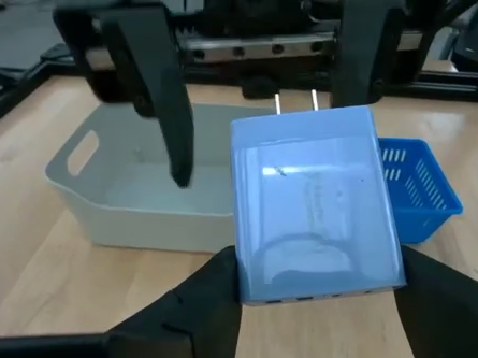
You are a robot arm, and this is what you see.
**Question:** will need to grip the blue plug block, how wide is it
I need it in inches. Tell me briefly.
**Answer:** To grasp the blue plug block, the gripper must open about 1.8 inches.

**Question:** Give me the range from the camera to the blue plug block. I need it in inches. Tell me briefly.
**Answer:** The blue plug block sits 3.8 inches from the camera.

